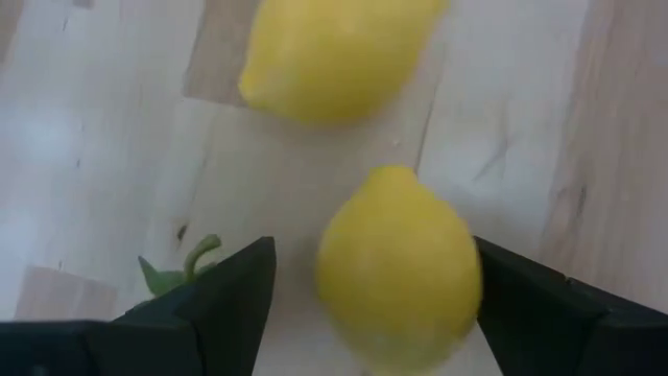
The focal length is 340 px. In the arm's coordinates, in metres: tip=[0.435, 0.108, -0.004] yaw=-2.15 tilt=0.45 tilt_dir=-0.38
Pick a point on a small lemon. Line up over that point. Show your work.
Small lemon: pixel (398, 265)
Going straight down, the gripper lands at: (367, 248)
Gap right in the picture ≈ 0.007 m
Gap up in the picture ≈ -0.001 m
Picture right, in the arm's axes = (cos(yaw), sin(yaw)) = (cos(-2.15), sin(-2.15)) = (-0.547, -0.837)
Picture up, in the arm's axes = (-sin(yaw), cos(yaw)) = (0.837, -0.547)
Move = gap right * picture right + gap up * picture up = 0.007 * (-0.547, -0.837) + (-0.001) * (0.837, -0.547) = (-0.005, -0.005) m
New position = tip + move = (0.435, 0.108) + (-0.005, -0.005) = (0.430, 0.103) m
Length of the move = sqrt((-0.005)^2 + (-0.005)^2) = 0.007 m
Lined up already (within 0.02 m)? 0.007 < 0.02, so yes
